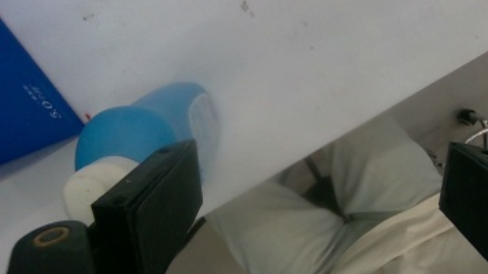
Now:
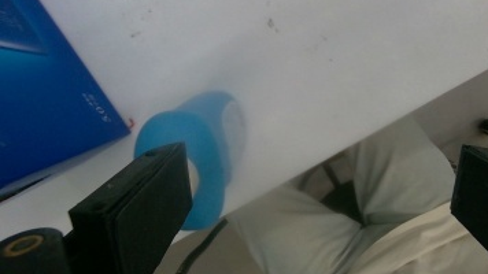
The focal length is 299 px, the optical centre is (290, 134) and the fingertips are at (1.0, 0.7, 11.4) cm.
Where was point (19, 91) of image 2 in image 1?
out of view
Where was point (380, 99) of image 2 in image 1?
[363, 91]
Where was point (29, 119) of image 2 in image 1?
out of view
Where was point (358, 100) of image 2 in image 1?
[340, 93]
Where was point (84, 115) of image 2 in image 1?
[26, 111]
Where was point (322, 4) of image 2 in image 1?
out of view
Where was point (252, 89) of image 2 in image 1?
[225, 80]
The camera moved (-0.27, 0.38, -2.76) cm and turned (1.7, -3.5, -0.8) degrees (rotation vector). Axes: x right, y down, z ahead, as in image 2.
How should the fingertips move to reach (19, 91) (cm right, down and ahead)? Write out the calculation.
In image 1: out of view, so can't triangulate
Depth ≈ 21.8 cm
Right of the camera ≈ -20.0 cm
Down from the camera ≈ -3.2 cm
From the fingertips = (right, down, depth) − fingertips = (-20.0, -3.2, 21.8) − (1.0, 0.7, 11.4) = (-21.0, -3.9, 10.4) cm
Between the fingers? no
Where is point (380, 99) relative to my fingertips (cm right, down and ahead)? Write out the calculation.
In image 1: (363, 91)
Lens distortion: small
Corrected for the turn = (363, 91) rotated by (-1.7, 3.5, 0.8) degrees = (383, 101)
Parallax in x = 383 − 380 = 3 px, too small to triangulate
Depth ≈ 34.3 cm
Right of the camera = (x − centre x) × depth / focal length = (380 − 290) × 34.3 / 299 = 10.3 cm
Down from the camera = (y − centre y) × depth / focal length = (99 − 134) × 34.3 / 299 = -4.0 cm
From the fingertips = (right, down, depth) − fingertips = (10.3, -4.0, 34.3) − (1.0, 0.7, 11.4) = (9.3, -4.7, 22.9) cm
Between the fingers? no
